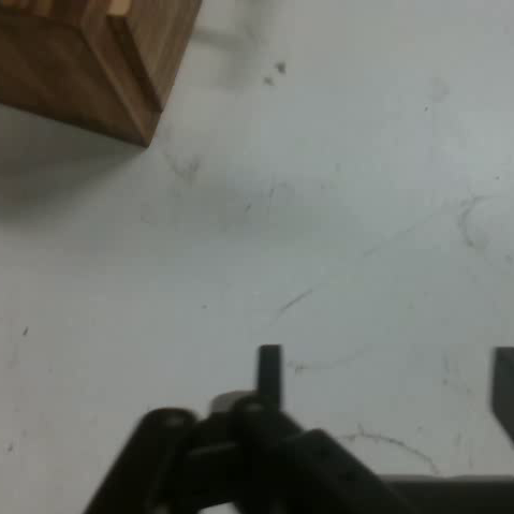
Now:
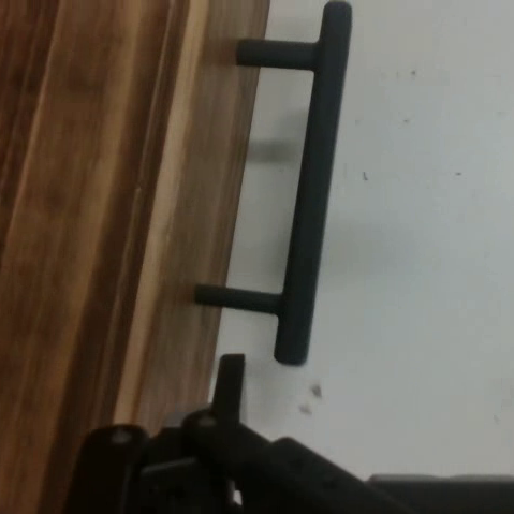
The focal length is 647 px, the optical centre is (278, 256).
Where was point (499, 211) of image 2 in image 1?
out of view
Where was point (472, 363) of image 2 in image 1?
[405, 68]
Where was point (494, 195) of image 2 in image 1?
out of view
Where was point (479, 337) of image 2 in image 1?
[414, 49]
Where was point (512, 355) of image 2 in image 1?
[438, 67]
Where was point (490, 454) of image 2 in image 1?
[405, 138]
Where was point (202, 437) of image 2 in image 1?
on the gripper
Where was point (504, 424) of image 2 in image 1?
[421, 117]
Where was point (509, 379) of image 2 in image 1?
[432, 84]
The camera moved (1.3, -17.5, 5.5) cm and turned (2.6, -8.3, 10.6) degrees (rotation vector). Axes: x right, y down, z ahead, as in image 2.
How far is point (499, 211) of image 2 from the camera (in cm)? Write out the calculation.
In image 1: out of view, so can't triangulate
Estimated depth ≈ 36.3 cm
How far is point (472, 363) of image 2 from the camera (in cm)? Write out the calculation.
In image 1: (405, 68)
Lens distortion: small
With the camera's turn undone = (405, 68) rotated by (-2.6, 8.3, -10.6) degrees = (467, 64)
Disparity in y = 64 - 363 = -299 px
Pixels from centre = 64 - 256 = -192 px
Depth = (focal length · move down - pixels from centre · move ahead) / disparity = (647 · (-17.5) - (-192) · 5.5) / (-299) = (-11322.5 - (-1056)) / (-299) = -10266.5 / (-299) = 34.3 cm
